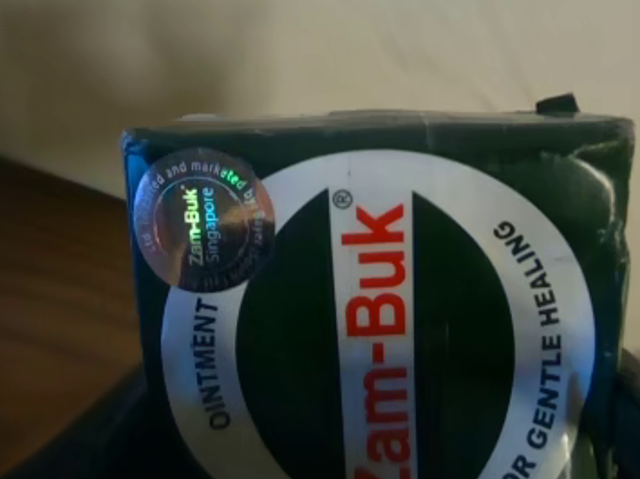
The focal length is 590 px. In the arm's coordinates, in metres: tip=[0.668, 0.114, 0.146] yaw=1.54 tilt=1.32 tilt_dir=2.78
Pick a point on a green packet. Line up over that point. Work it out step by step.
Green packet: pixel (380, 250)
Spot straight below the gripper: (364, 389)
Offset right in the picture ≈ -0.026 m (measured in the arm's xy plane; from this camera angle, the point appears right of the landing spot)
Offset up in the picture ≈ 0.002 m
Picture right, in the arm's axes = (cos(yaw), sin(yaw)) = (cos(1.54), sin(1.54)) = (0.031, 1.000)
Picture up, in the arm's axes = (-sin(yaw), cos(yaw)) = (-1.000, 0.031)
Move = offset right × picture right + offset up × picture up = -0.026 × (0.031, 1.000) + 0.002 × (-1.000, 0.031) = (-0.003, -0.026) m
New position = tip + move = (0.668, 0.114) + (-0.003, -0.026) = (0.665, 0.088) m
Length of the move = √((-0.003)² + (-0.026)²) = 0.026 m
Lined up to begin with (within 0.02 m)? 0.026 ≥ 0.02, so no
